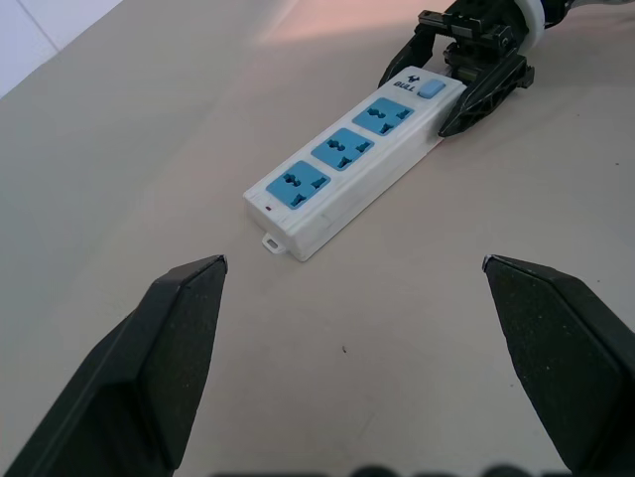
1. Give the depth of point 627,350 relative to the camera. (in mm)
60
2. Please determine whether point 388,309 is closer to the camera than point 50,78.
yes
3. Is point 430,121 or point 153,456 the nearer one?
point 153,456
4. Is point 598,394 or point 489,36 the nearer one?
point 598,394
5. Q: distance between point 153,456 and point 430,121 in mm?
257
